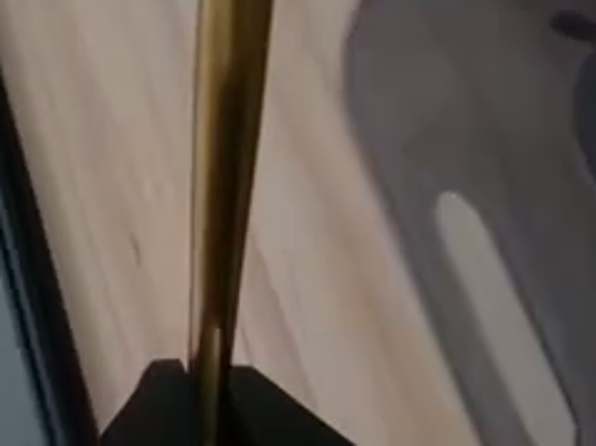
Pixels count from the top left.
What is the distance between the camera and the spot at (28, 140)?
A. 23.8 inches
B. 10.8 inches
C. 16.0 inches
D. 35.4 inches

C

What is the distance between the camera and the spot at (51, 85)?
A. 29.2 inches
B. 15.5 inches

B

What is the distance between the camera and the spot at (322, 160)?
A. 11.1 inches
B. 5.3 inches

A

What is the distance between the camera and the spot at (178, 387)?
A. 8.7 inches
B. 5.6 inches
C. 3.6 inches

C

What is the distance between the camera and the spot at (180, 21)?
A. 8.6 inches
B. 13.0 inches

B

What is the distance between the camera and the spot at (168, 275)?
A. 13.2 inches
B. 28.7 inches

A

